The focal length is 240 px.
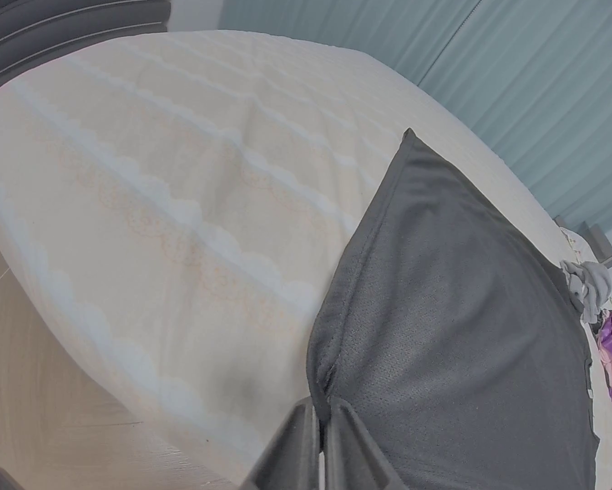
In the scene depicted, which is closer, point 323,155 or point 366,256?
point 366,256

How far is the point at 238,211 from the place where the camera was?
145mm

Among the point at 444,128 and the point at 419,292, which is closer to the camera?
the point at 419,292

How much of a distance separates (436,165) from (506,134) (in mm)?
1450

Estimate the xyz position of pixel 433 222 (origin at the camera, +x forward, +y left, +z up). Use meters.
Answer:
(0.218, -0.126, 0.025)

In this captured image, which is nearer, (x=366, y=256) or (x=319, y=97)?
(x=366, y=256)

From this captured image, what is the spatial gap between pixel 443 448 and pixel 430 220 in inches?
7.74

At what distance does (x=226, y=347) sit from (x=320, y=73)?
482 mm

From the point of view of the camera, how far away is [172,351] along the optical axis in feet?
0.298

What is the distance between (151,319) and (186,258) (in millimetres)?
35

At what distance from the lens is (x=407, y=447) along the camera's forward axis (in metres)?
0.094

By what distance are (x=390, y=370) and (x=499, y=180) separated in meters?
0.736

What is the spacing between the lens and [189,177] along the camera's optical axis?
0.474 ft

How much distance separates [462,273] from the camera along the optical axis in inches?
7.56

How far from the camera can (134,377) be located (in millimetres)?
84

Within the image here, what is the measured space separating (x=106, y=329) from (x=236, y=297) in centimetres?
6.6

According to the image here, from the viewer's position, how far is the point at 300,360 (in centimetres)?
10.7

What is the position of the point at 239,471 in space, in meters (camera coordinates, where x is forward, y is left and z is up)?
(0.078, 0.034, -0.104)

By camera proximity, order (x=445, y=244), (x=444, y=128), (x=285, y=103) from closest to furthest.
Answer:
(x=445, y=244)
(x=285, y=103)
(x=444, y=128)

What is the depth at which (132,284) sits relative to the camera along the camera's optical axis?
0.099 meters

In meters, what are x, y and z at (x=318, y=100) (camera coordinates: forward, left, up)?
(0.301, -0.014, 0.197)

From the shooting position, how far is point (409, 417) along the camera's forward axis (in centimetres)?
10.5

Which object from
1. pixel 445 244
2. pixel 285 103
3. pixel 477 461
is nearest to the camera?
pixel 477 461
